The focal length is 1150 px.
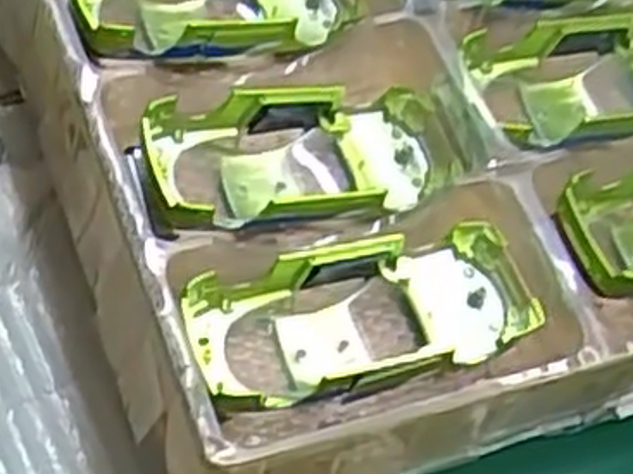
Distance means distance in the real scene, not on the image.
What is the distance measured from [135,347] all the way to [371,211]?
0.109 m

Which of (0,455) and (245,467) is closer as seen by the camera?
(245,467)

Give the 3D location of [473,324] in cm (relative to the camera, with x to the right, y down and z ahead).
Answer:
(6.0, 3.4, 45.5)

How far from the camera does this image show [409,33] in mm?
530

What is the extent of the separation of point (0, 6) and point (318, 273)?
18.2 cm

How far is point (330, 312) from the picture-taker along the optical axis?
45.7 cm

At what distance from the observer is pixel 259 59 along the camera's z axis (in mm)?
498

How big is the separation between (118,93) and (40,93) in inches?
1.27

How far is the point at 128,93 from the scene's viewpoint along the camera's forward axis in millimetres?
474

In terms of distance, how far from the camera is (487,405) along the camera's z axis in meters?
0.421

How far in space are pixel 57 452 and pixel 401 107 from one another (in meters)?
0.205

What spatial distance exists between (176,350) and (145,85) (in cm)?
12.9

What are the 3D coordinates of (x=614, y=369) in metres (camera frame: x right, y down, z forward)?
(0.109, 0.049, 0.438)

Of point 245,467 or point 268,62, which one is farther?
point 268,62

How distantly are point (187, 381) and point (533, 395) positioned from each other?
127mm

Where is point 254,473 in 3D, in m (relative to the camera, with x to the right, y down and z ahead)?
(-0.021, 0.080, 0.389)

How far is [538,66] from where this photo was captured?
529mm

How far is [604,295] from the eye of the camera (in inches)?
17.89

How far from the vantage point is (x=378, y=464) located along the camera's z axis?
0.416 meters

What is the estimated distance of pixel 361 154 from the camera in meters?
0.496
